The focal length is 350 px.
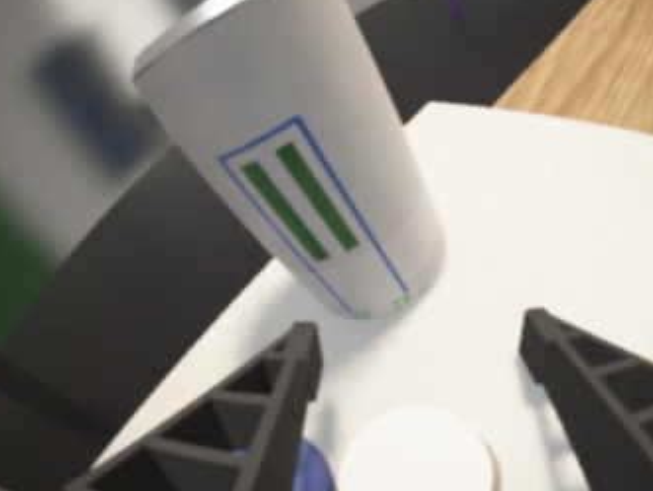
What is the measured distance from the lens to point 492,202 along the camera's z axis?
14.5cm

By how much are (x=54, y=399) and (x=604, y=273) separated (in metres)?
2.179

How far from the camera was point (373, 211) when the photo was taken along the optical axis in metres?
0.101

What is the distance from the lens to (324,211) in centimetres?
9.6

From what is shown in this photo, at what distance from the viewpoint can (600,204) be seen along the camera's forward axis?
0.370 ft

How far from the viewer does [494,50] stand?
1.802 meters

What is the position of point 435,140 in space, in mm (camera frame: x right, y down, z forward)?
(64, -62, 195)

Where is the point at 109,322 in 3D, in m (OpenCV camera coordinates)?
(-1.406, 0.515, 1.957)

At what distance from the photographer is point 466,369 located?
10.7cm

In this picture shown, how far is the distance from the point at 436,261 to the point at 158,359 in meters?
1.664

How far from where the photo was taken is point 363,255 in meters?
0.110

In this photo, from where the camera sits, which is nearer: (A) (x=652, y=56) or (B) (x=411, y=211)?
(B) (x=411, y=211)

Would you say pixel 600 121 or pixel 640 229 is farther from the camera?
pixel 600 121

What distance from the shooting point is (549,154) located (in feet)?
0.469

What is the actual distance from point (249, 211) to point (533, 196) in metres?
0.118

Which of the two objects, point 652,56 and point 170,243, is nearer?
point 652,56

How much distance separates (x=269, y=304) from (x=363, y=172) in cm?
10.4
